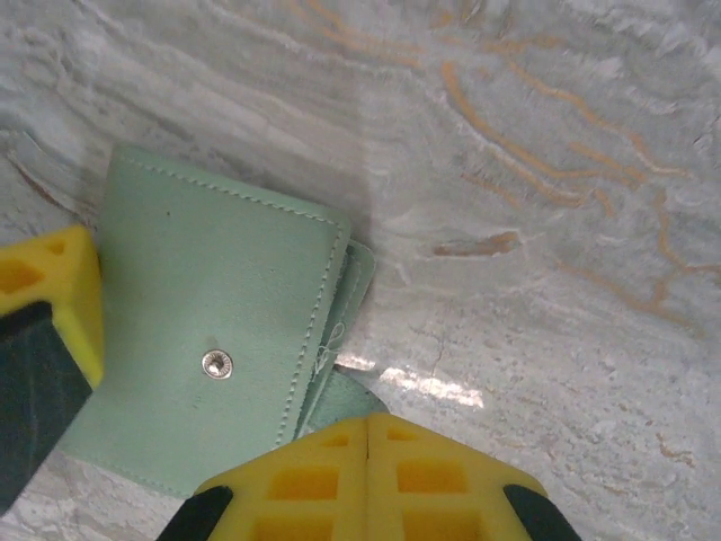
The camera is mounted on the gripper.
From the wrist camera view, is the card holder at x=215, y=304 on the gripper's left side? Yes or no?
Yes.
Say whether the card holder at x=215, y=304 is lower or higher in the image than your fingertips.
Higher.
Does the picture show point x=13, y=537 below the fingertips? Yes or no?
Yes.
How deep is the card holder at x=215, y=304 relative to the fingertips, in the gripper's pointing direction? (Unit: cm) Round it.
Around 4 cm.
